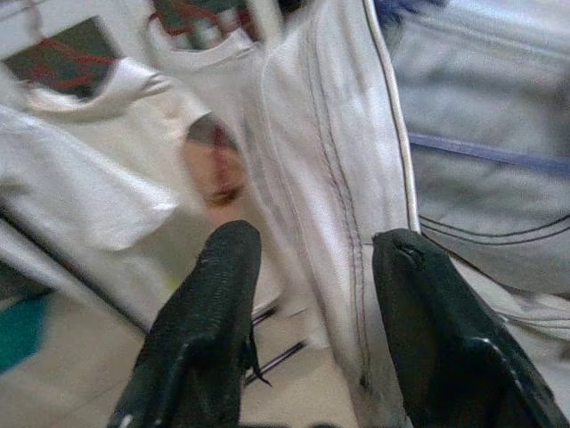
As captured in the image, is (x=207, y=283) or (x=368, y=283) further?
(x=368, y=283)

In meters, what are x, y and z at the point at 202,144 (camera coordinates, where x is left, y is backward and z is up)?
(0.110, -0.470, 0.094)

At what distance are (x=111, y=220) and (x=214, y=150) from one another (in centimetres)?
16.1

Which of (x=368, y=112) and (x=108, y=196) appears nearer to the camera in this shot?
(x=368, y=112)

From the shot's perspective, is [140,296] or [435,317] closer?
[435,317]

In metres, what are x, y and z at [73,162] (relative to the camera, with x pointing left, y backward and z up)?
(0.251, -0.421, 0.064)

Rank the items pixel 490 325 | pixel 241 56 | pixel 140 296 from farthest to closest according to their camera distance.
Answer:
pixel 140 296
pixel 241 56
pixel 490 325

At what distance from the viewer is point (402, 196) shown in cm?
11.0

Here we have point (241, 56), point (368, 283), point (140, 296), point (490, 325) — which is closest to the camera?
point (490, 325)

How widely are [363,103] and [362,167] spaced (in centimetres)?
2.0

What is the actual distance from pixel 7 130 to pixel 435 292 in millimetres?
507

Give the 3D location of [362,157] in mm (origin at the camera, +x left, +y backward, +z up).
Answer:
(-24, -115, 19)

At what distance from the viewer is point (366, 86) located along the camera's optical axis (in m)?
0.12

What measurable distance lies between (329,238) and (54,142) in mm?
406

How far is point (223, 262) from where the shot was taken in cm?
7.5

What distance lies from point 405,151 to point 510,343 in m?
0.06

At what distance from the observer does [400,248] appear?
83mm

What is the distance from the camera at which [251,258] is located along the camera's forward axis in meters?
0.08

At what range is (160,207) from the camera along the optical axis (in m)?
0.47

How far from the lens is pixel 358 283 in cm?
11.0

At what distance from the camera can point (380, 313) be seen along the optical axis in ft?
0.33

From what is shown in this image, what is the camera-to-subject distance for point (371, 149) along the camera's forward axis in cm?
11.4

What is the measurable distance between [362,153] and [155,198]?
0.40 metres
